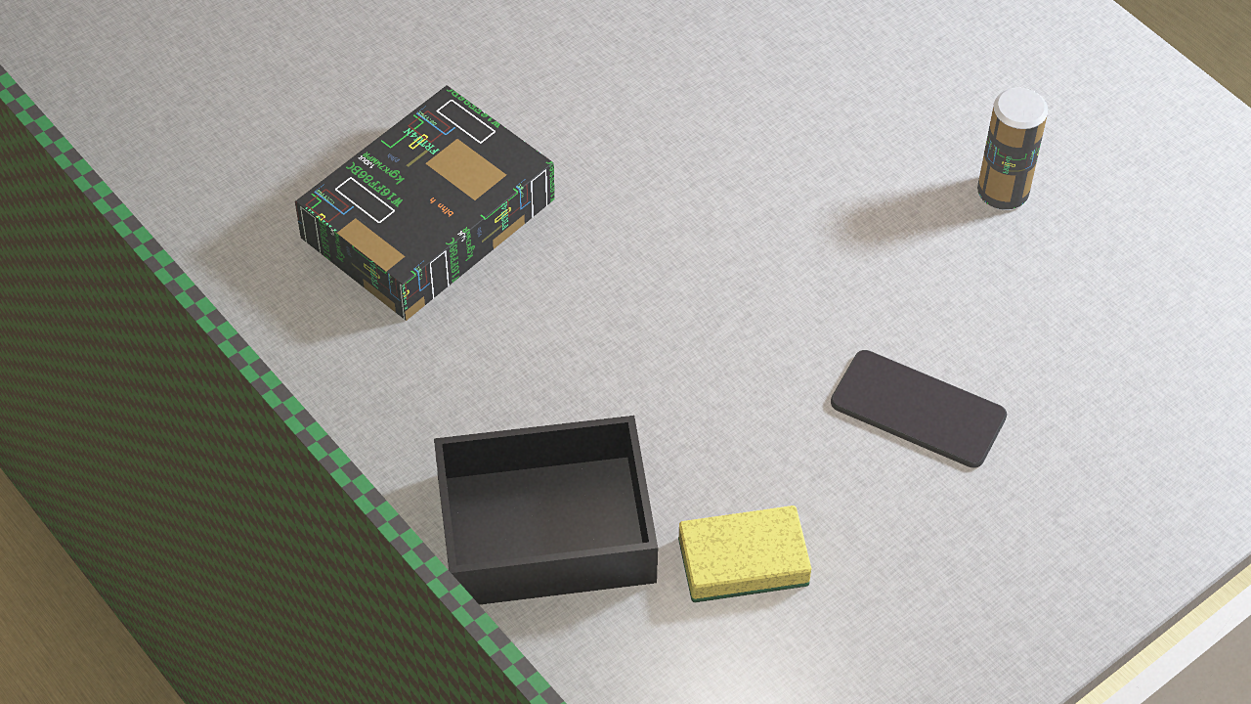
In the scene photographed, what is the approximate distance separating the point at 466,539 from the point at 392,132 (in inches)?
17.92

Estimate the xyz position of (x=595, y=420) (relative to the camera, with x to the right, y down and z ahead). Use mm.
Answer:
(-27, 63, 2205)

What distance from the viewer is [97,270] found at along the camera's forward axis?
6.960 ft

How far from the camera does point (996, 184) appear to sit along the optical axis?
2.402 m

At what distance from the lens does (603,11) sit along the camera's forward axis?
102.04 inches

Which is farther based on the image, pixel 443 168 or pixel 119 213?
pixel 443 168

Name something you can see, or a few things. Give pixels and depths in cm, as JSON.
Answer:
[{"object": "box", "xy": [425, 201], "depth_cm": 235.8}, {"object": "sponge", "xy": [744, 553], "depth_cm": 216.1}]

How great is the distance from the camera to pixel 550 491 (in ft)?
7.314

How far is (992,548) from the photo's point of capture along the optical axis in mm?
2201

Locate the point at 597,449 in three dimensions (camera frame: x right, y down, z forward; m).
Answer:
(-0.026, 0.091, 2.234)

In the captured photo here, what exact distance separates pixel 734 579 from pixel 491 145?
1.762ft

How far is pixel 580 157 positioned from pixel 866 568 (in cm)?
55.7

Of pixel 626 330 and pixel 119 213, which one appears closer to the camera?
pixel 119 213

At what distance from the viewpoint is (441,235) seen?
2.334 m

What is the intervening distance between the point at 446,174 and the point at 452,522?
37.5 cm

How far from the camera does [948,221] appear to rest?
2.425 m

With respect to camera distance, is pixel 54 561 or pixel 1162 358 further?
pixel 54 561

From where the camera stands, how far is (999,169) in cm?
238.3
